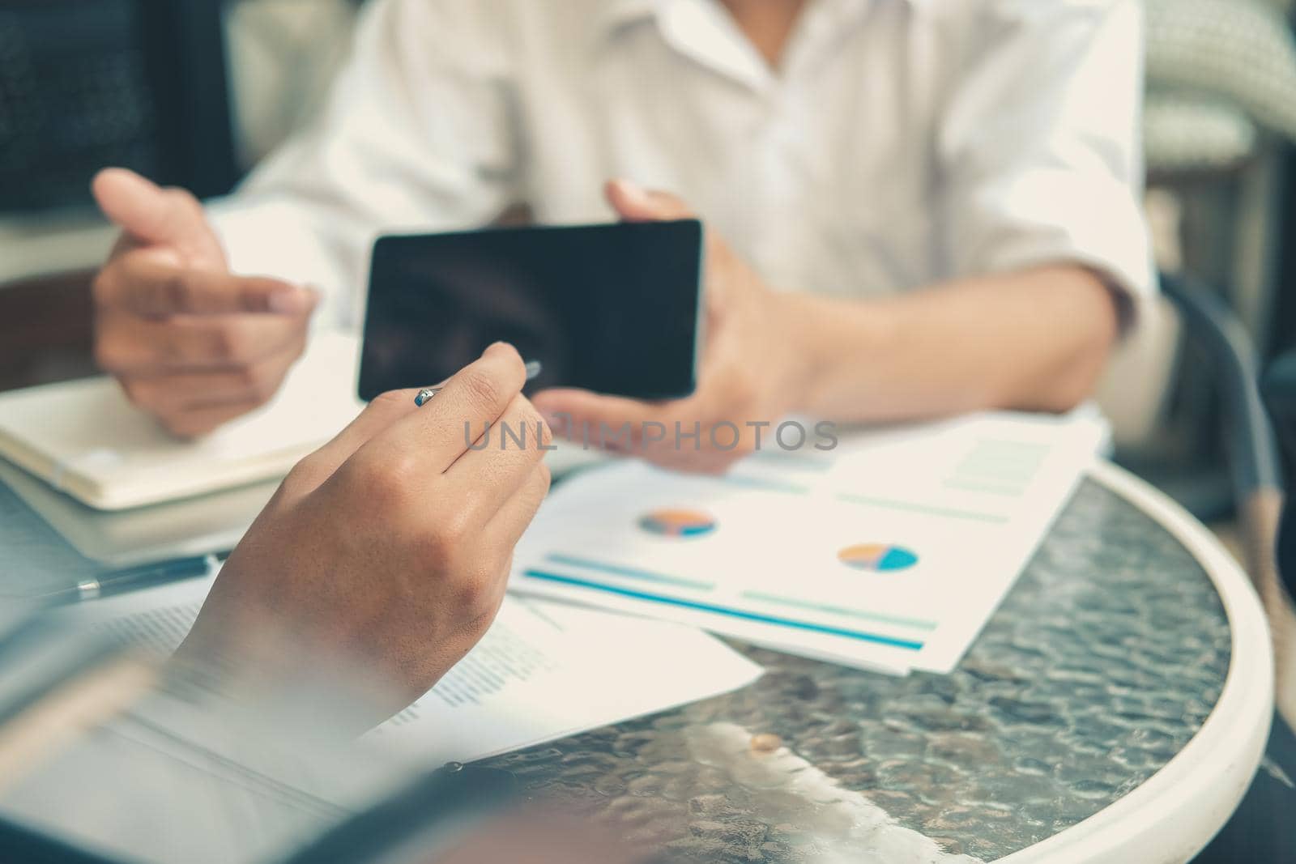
(1) how far away is the smartphone at x=541, y=306 from the pen on table at x=134, y=579
(in inches)
Solution: 8.3 in
(2) depth of the stack of papers at x=502, y=673
(in inches)
Solution: 27.0 in
(3) What distance is the pen on table at x=134, y=579 from the camera at, in inches?
Solution: 28.4 in
(4) Could you estimate how far the smartphone at x=541, y=306 is from the camera, in inches?
Solution: 30.1 in
(5) Give me the range from the camera to the paper with text at x=823, y=539. (in inches)
Solution: 30.9 in
